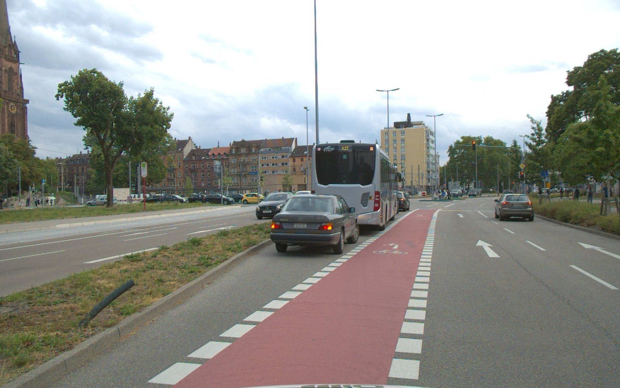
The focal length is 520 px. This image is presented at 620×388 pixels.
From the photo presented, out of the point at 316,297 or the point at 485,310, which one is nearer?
the point at 485,310

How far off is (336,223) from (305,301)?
515 centimetres

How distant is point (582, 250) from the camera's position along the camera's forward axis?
13982 mm

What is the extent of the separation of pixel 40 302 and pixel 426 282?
5.87 m

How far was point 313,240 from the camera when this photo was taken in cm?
1214

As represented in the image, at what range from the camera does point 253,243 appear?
13992mm

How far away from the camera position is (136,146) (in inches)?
1763

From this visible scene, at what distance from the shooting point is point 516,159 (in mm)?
56118

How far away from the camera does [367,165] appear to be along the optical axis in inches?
725

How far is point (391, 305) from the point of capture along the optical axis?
23.2ft

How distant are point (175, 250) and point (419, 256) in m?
6.04

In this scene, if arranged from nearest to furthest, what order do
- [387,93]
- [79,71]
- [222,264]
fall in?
[222,264], [79,71], [387,93]

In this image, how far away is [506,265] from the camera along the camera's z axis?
11148mm

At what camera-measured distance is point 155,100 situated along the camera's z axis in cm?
4507

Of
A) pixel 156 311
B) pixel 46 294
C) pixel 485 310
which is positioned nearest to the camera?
pixel 156 311

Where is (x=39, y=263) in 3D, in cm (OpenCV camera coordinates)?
(-657, 165, 1245)

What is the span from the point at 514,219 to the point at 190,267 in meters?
23.7

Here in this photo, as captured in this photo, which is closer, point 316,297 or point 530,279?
point 316,297

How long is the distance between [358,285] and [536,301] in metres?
2.73

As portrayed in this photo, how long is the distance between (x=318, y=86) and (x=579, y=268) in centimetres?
2032

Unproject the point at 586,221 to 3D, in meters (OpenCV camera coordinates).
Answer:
(11.79, 1.29, 22.66)

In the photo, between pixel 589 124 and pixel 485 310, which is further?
pixel 589 124

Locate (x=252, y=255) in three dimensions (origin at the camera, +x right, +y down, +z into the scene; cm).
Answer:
(-150, 147, 1246)
